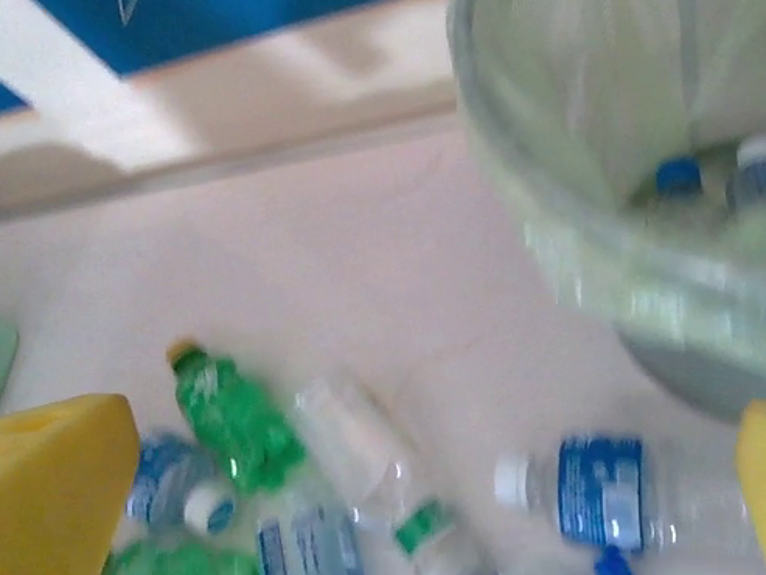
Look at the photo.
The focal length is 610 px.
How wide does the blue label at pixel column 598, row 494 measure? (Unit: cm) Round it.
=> about 4 cm
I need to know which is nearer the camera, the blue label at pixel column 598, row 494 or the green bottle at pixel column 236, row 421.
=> the blue label
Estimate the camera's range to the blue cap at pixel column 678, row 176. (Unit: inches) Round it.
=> about 17 in
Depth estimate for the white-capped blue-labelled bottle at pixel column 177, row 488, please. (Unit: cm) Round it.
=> about 45 cm
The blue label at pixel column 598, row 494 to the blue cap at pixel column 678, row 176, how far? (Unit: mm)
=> about 229 mm
